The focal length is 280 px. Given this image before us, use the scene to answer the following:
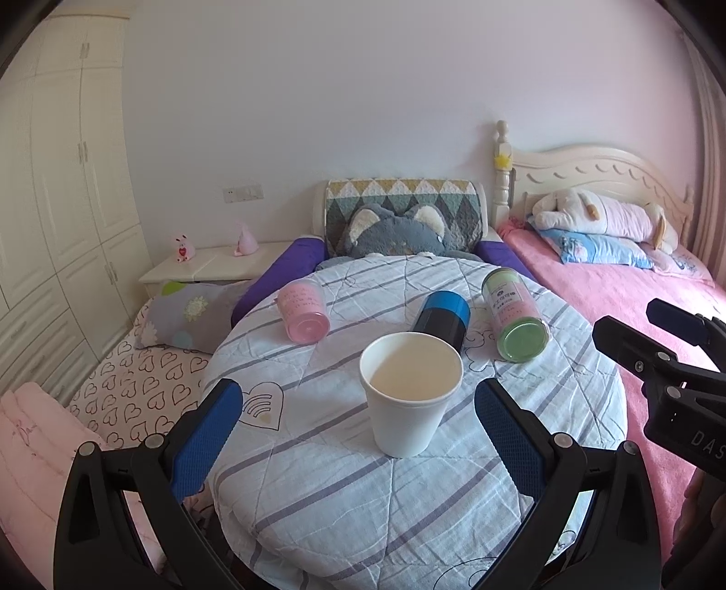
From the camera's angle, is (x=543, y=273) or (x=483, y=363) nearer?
(x=483, y=363)

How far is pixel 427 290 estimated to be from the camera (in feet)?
1.499

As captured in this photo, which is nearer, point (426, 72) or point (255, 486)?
point (255, 486)

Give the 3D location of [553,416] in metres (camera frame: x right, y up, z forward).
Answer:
(0.193, -0.121, 0.217)

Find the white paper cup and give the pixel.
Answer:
(411, 401)

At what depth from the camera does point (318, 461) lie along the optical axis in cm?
20.9

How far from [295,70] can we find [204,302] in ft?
3.788

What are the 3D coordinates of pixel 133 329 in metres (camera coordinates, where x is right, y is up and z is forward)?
(-1.201, -0.177, 1.109)

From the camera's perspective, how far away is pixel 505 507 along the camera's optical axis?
151 mm

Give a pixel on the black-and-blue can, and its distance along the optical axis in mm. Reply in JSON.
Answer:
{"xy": [443, 319], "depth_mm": 289}

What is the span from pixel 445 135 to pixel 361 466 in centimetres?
129.9

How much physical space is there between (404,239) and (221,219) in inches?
42.39

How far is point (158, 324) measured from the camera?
39.18 inches

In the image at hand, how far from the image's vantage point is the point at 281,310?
0.357 m

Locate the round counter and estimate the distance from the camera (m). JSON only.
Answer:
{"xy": [345, 515], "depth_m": 0.165}

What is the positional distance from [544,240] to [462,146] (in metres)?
0.560

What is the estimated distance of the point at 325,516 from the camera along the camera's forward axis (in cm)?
16.4

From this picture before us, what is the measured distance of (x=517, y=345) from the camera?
0.284 metres

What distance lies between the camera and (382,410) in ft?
0.573

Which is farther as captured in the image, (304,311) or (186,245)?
(186,245)
